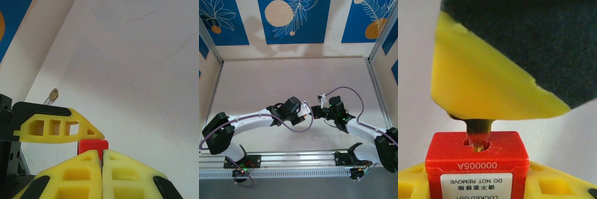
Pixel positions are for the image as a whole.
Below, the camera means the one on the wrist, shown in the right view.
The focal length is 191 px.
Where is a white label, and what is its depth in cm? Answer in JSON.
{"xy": [475, 192], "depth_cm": 7.0}
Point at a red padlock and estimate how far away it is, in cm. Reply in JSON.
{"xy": [509, 153], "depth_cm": 7.0}
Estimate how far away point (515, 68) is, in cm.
3.8
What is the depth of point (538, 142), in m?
0.174
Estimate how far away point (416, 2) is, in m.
0.237
